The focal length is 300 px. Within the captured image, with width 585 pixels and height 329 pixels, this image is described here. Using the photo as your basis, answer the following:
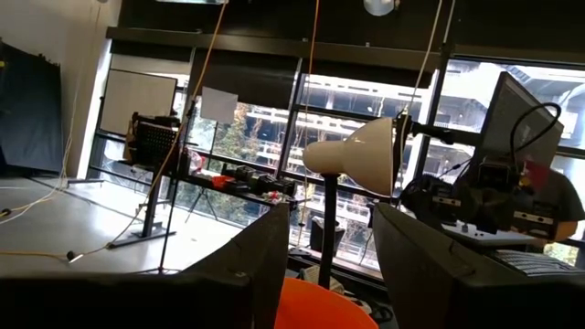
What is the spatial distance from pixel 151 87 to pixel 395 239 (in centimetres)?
396.0

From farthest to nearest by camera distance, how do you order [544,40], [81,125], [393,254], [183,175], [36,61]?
1. [81,125]
2. [36,61]
3. [544,40]
4. [183,175]
5. [393,254]

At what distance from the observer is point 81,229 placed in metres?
2.607

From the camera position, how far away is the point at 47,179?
3789 mm

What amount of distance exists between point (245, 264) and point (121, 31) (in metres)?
4.774

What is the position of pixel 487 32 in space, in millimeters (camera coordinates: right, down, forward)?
(1789, -1257, 2722)

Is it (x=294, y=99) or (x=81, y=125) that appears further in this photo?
(x=81, y=125)

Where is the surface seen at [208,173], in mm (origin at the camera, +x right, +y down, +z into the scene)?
(-705, 47, 2414)

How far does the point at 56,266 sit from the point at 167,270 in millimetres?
710

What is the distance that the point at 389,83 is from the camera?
2.993 metres

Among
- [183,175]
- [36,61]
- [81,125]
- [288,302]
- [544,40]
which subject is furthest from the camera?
[81,125]

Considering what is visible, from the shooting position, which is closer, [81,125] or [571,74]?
[571,74]

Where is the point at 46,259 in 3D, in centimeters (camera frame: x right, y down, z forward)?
(-173.7, 63.9, 203.9)

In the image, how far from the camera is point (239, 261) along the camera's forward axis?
0.064 metres

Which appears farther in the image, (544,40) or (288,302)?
(544,40)

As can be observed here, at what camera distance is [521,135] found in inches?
38.09

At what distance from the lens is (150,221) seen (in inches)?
109.12

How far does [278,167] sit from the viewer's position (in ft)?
11.071

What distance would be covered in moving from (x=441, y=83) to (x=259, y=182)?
2014 mm

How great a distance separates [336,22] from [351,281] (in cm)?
295.8

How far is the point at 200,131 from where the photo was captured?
11.857 ft

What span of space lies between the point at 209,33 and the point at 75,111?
2.126m

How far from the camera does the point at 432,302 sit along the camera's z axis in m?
0.065
